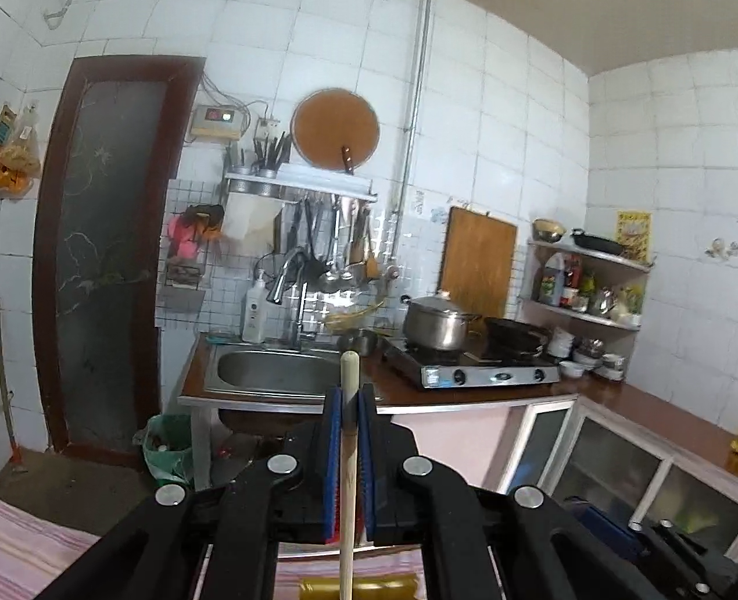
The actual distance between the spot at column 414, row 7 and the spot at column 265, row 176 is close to 1.22m.
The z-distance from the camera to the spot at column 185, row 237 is 1.20m.
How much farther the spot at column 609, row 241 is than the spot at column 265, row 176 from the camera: 0.28m.
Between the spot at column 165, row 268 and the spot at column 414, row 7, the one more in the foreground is the spot at column 165, row 268.
